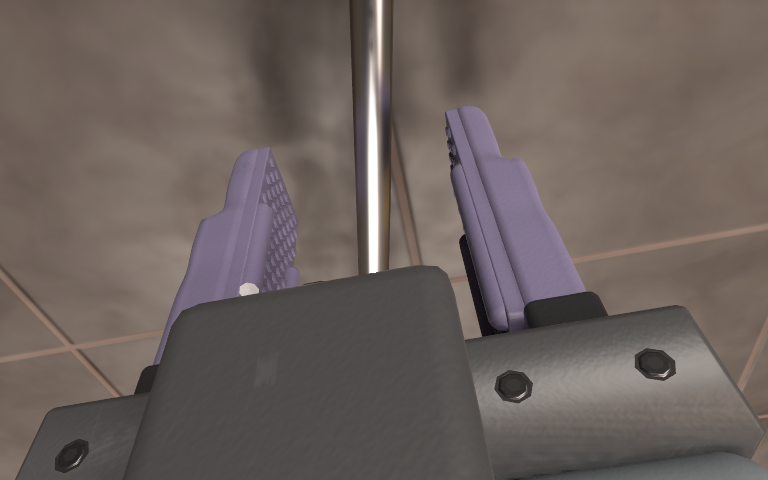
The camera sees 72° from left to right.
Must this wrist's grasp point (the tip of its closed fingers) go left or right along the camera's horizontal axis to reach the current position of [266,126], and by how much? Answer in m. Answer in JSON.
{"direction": "left", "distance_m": 0.033}

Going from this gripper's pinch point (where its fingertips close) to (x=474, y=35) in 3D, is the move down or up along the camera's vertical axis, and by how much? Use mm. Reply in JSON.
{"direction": "up", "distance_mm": 39}

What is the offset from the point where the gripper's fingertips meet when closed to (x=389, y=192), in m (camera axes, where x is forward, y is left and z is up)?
(-0.007, -0.007, -0.008)

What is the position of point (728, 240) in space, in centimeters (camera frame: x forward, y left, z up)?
(21.7, -14.2, 0.0)

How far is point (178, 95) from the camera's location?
16.3 centimetres

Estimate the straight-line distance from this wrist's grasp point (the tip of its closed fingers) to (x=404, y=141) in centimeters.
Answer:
2.7

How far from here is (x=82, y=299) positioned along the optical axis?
0.218m

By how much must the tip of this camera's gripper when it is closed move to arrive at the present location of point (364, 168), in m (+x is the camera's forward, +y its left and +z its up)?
(-0.015, 0.000, -0.002)

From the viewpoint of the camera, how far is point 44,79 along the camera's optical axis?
0.157 meters

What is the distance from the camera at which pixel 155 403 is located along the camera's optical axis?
0.163ft

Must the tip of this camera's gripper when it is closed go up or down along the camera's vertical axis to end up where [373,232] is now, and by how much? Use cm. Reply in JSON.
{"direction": "down", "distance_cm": 1.9}

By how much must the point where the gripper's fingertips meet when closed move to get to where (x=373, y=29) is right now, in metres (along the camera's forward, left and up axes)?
(-0.038, -0.003, 0.026)

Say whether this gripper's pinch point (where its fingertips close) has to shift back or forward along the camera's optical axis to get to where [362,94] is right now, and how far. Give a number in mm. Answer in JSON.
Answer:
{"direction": "back", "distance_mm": 28}

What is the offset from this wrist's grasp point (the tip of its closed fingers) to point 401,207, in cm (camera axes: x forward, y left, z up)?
(4.0, -1.2, -0.9)

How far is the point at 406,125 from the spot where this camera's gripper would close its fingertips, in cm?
2.7

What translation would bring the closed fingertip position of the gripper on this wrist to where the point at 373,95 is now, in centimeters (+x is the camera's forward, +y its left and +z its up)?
(-2.9, -0.3, 1.4)

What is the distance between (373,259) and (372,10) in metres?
0.073

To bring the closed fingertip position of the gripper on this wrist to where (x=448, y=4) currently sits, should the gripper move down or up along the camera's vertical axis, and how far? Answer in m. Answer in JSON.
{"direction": "up", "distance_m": 0.046}
